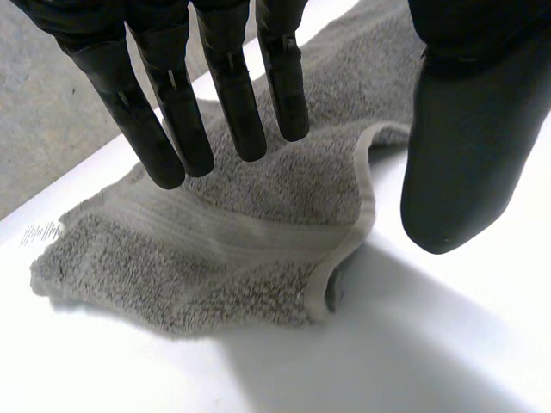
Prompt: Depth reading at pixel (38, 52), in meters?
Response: Looks like 0.539 m.

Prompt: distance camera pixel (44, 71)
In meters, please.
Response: I'd estimate 0.551 m.

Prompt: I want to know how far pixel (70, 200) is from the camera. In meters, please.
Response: Roughly 0.514 m from the viewpoint.

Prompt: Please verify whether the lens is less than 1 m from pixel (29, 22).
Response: yes

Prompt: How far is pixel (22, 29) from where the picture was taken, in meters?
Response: The camera is 0.521 m from pixel (22, 29).

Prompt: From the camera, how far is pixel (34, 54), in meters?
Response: Estimated at 0.538 m.

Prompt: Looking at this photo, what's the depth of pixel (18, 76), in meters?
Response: Estimated at 0.536 m.

